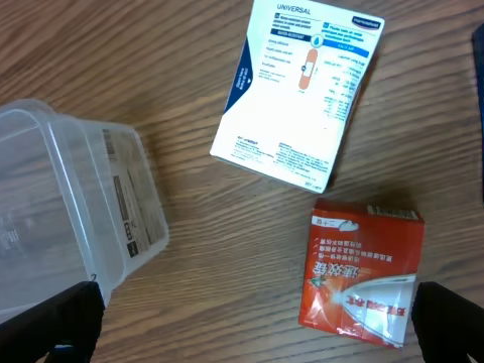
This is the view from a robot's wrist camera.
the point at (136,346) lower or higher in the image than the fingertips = lower
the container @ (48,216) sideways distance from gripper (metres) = left: 0.20
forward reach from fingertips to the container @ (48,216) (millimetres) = 202
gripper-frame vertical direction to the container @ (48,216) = down
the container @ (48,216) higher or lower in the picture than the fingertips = higher
